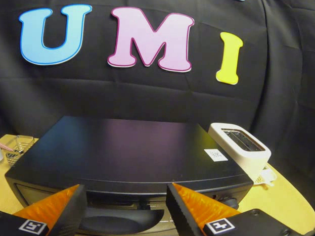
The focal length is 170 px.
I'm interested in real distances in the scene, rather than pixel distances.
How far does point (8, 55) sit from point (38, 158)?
621 millimetres

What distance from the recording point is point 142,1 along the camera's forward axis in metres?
0.526

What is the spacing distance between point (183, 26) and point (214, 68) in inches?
10.25

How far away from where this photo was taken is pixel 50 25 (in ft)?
1.478

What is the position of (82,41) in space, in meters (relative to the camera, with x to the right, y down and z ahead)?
(-0.275, -0.344, 0.527)

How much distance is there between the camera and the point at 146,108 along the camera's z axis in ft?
2.284

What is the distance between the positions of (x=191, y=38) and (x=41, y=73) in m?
0.655

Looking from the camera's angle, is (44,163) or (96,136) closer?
(44,163)

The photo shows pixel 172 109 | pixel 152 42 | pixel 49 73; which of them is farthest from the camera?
pixel 172 109

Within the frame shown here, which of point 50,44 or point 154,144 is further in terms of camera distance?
point 50,44

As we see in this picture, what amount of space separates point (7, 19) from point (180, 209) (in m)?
0.883

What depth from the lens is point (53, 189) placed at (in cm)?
13.2

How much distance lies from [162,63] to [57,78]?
431 mm

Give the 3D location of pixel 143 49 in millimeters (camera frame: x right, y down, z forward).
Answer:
(-46, -315, 609)

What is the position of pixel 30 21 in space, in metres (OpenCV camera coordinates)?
(-0.482, -0.464, 0.402)

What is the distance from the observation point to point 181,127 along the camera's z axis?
1.104 ft

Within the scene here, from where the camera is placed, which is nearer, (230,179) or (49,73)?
(230,179)

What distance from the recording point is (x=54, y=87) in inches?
21.70

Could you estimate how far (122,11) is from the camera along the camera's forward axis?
525mm

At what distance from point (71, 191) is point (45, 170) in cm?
7.0

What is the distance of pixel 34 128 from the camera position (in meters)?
0.566

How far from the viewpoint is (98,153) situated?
20.7 cm

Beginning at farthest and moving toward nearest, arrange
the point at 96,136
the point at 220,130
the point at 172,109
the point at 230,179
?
the point at 172,109, the point at 220,130, the point at 96,136, the point at 230,179
